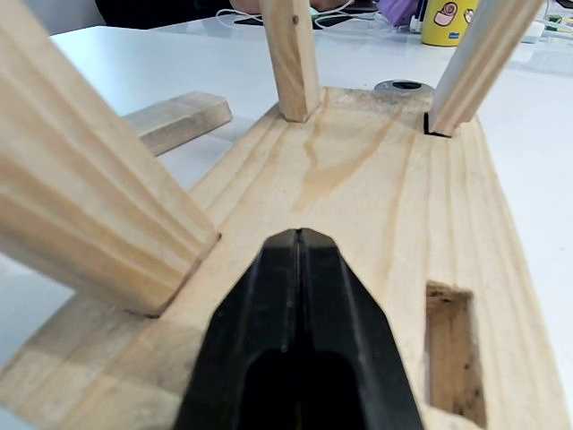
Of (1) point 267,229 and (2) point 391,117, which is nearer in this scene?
(1) point 267,229

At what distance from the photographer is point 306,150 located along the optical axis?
0.157 m

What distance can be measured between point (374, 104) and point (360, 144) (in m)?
0.060

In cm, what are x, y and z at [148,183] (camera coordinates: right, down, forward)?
(-4.1, -1.3, 8.0)

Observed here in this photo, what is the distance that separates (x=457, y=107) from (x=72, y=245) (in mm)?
188

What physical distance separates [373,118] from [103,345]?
0.606ft

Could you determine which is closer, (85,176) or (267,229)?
(85,176)

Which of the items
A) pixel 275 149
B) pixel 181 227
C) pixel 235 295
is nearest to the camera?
pixel 235 295

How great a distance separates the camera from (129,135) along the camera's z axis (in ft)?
0.249

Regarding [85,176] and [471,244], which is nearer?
[85,176]

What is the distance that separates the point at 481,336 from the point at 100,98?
0.125 m

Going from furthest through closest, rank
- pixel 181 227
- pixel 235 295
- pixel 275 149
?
pixel 275 149, pixel 181 227, pixel 235 295

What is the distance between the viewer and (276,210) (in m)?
0.122

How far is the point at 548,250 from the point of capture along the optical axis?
11.4 cm

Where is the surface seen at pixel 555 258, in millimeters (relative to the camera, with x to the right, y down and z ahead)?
(110, 12, 111)

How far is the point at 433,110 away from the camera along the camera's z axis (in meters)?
0.170

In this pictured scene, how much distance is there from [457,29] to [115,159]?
1.809 feet

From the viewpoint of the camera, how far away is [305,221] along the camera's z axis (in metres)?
0.117

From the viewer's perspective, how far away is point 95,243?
0.225 feet

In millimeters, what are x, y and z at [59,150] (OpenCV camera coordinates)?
(-53, -18, 63)

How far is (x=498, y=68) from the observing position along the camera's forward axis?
0.137 metres

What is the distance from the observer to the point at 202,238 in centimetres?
10.1
